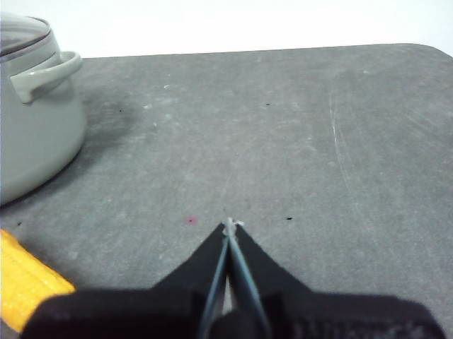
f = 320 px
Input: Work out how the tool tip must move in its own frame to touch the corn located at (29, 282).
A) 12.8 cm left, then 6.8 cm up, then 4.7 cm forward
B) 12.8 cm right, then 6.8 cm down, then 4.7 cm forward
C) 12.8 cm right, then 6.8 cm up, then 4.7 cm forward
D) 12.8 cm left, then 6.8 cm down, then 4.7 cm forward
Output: D)
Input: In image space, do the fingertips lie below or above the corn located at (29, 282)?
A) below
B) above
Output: B)
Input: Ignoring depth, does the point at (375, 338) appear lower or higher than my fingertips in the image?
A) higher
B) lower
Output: B)
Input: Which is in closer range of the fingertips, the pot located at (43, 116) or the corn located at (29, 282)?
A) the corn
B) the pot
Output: A)
